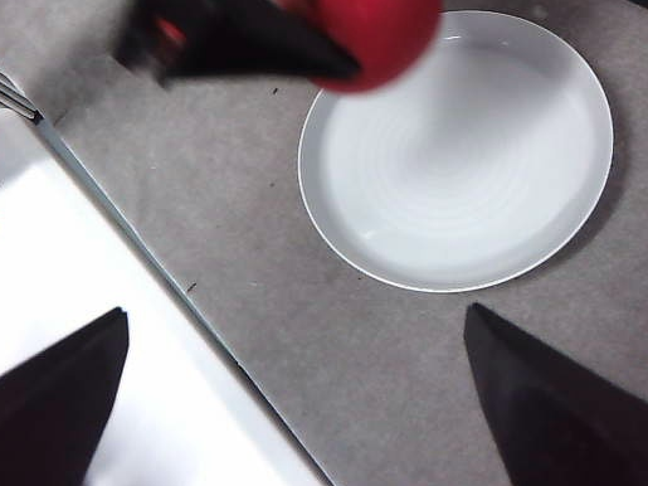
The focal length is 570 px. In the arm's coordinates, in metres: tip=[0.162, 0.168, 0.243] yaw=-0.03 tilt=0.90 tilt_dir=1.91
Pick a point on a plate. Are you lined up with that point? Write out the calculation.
Plate: at (447, 179)
Where the gripper would land if it went straight down: (463, 409)
Offset right in the picture: about 0.007 m, after correcting for the viewing angle (in raw pixels, the point is left of the landing spot)
Offset up in the picture: about 0.131 m
Picture right, in the arm's axes = (cos(yaw), sin(yaw)) = (cos(-0.03), sin(-0.03)) = (1.000, -0.030)
Picture up, in the arm's axes = (-sin(yaw), cos(yaw)) = (0.030, 1.000)
Move = offset right * picture right + offset up * picture up = 0.007 * (1.000, -0.030) + 0.131 * (0.030, 1.000) = (0.011, 0.131) m
New position = tip + move = (0.162, 0.168) + (0.011, 0.131) = (0.173, 0.299) m
Length of the move = sqrt(0.011^2 + 0.131^2) = 0.131 m
Lined up (within 0.02 m)? 0.131 >= 0.02, so no
